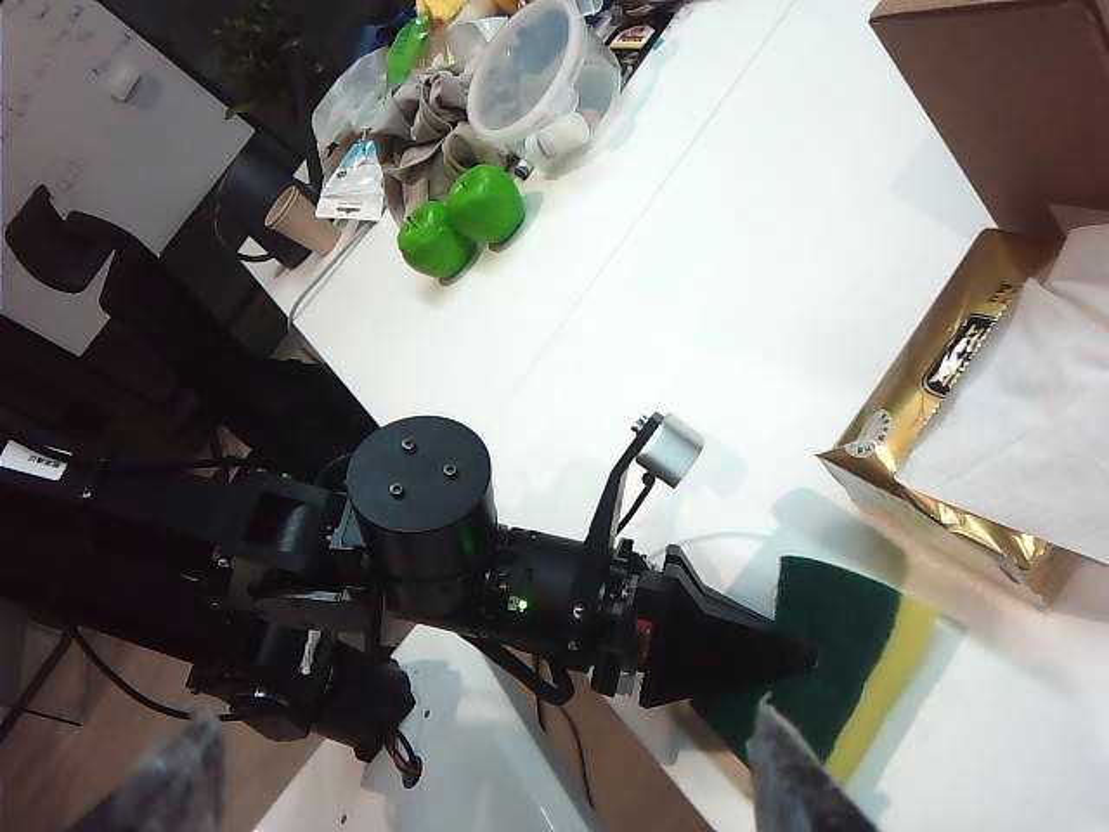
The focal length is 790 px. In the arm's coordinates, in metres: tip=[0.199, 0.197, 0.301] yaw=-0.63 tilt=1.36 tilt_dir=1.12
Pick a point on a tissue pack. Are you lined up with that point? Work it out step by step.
Tissue pack: at (971, 408)
Where the gripper would land if it went straight down: below the picture
Gap right in the picture ≈ 0.039 m
Gap up in the picture ≈ 0.183 m
Picture right, in the arm's axes = (cos(yaw), sin(yaw)) = (cos(-0.63), sin(-0.63)) = (0.808, -0.589)
Picture up, in the arm's axes = (-sin(yaw), cos(yaw)) = (0.589, 0.808)
Move = gap right × picture right + gap up × picture up = 0.039 × (0.808, -0.589) + 0.183 × (0.589, 0.808) = (0.139, 0.125) m
Target = tip + move = (0.199, 0.197) + (0.139, 0.125) = (0.338, 0.322) m
Distance to move = √(0.139² + 0.125²) = 0.187 m
Lined up (within 0.02 m)? 0.187 ≥ 0.02, so no
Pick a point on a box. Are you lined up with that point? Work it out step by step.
Box: at (1023, 89)
Where the gripper would land if it went straight down: below the picture
Gap right in the picture ≈ 0.106 m
Gap up in the picture ≈ 0.242 m
Picture right, in the arm's axes = (cos(yaw), sin(yaw)) = (cos(-0.63), sin(-0.63)) = (0.808, -0.589)
Picture up, in the arm's axes = (-sin(yaw), cos(yaw)) = (0.589, 0.808)
Move = gap right × picture right + gap up × picture up = 0.106 × (0.808, -0.589) + 0.242 × (0.589, 0.808) = (0.228, 0.133) m
Target = tip + move = (0.199, 0.197) + (0.228, 0.133) = (0.427, 0.330) m
Distance to move = √(0.228² + 0.133²) = 0.264 m
Lined up (within 0.02 m)? 0.264 ≥ 0.02, so no
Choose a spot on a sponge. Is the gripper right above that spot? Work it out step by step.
Sponge: at (858, 659)
Where the gripper would land if it went straight down: below the picture
Gap right in the picture ≈ -0.046 m
Gap up in the picture ≈ 0.119 m
Picture right, in the arm's axes = (cos(yaw), sin(yaw)) = (cos(-0.63), sin(-0.63)) = (0.808, -0.589)
Picture up, in the arm's axes = (-sin(yaw), cos(yaw)) = (0.589, 0.808)
Move = gap right × picture right + gap up × picture up = -0.046 × (0.808, -0.589) + 0.119 × (0.589, 0.808) = (0.033, 0.123) m
Target = tip + move = (0.199, 0.197) + (0.033, 0.123) = (0.232, 0.320) m
Distance to move = √(0.033² + 0.123²) = 0.127 m
Lined up (within 0.02 m)? 0.127 ≥ 0.02, so no
